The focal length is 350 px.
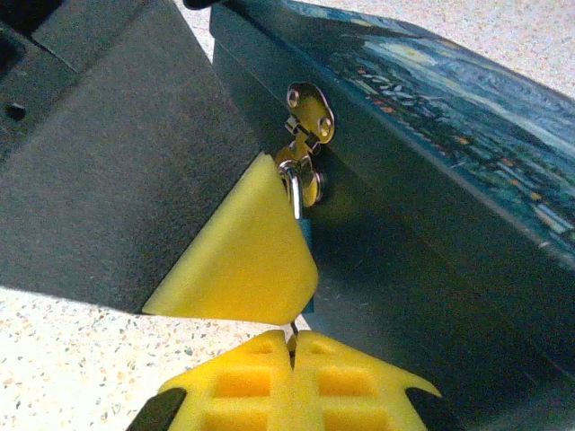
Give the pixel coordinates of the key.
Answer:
[293, 330]

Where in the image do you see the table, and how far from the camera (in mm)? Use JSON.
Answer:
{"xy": [54, 350], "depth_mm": 176}

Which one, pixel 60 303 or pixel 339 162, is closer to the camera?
pixel 339 162

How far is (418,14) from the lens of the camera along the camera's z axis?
1.139 feet

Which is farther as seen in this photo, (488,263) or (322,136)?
(322,136)

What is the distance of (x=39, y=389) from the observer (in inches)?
6.53

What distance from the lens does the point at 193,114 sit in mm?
59

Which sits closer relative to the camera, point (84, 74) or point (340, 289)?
point (84, 74)

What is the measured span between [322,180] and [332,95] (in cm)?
2.6

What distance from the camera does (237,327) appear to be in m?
0.176

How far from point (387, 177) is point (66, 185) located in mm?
63

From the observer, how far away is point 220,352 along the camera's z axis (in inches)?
6.66

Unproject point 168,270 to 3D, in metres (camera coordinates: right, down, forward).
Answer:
(-0.021, 0.009, 0.061)

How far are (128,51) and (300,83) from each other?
0.051m

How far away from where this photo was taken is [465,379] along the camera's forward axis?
0.263 feet

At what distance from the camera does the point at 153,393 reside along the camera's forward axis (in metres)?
0.160

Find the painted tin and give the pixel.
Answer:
(431, 135)

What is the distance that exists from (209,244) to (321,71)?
56 mm

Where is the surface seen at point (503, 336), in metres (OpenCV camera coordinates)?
(0.043, 0.024, 0.070)

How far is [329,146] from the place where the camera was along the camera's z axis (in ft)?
0.305
